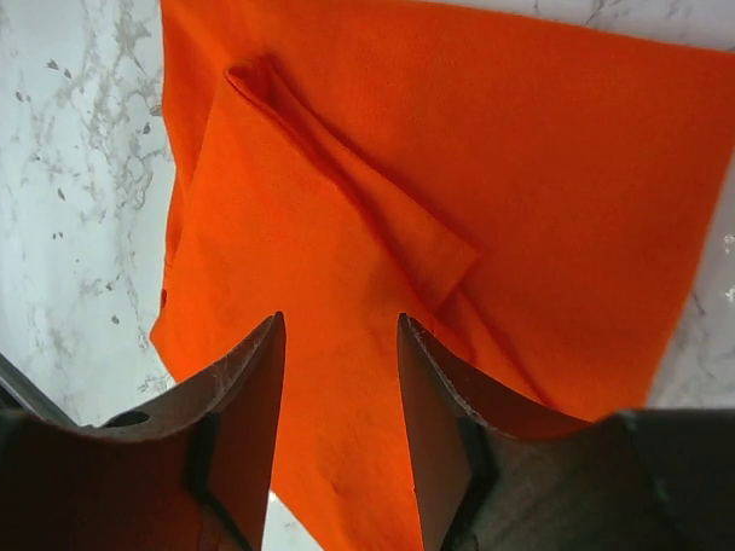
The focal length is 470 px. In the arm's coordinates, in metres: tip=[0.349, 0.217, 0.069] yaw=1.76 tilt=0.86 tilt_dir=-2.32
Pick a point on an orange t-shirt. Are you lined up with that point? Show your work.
Orange t-shirt: pixel (499, 177)
Spot straight below the gripper: (378, 309)
Offset right in the image ≈ 0.036 m
Offset up in the image ≈ 0.047 m
Image right, in the arm's axes = (cos(yaw), sin(yaw)) = (cos(1.76), sin(1.76)) = (-0.188, 0.982)
Image up, in the arm's axes = (-sin(yaw), cos(yaw)) = (-0.982, -0.188)
Move = offset right × image right + offset up × image up = 0.036 × (-0.188, 0.982) + 0.047 × (-0.982, -0.188) = (-0.053, 0.027) m
Goal = tip + move = (0.349, 0.217) + (-0.053, 0.027) = (0.296, 0.244) m
Length of the move = √((-0.053)² + 0.027²) = 0.059 m
Lined up (within 0.02 m)? 0.059 ≥ 0.02, so no
